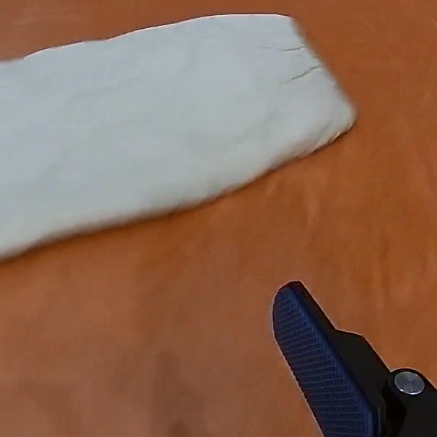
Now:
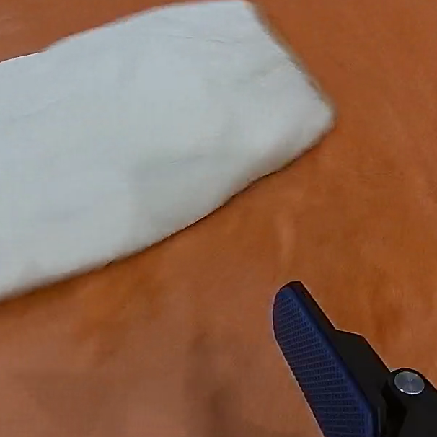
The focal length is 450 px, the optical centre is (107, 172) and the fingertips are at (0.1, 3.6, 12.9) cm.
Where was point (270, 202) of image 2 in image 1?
[299, 178]
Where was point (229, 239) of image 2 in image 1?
[265, 205]
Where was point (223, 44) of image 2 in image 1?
[268, 50]
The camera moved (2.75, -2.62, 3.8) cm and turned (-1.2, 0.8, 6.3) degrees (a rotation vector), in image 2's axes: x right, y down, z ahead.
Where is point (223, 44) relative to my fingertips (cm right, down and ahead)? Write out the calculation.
Same point in image 1: (268, 50)
Lens distortion: too large to triangulate
Depth ≈ 23.9 cm
Right of the camera ≈ 6.5 cm
Down from the camera ≈ -7.2 cm
From the fingertips = (right, down, depth) - fingertips = (6.5, -7.2, 23.9) - (0.1, 3.6, 12.9) = (6.4, -10.8, 11.0) cm
Is that point where the fingertips would close? no
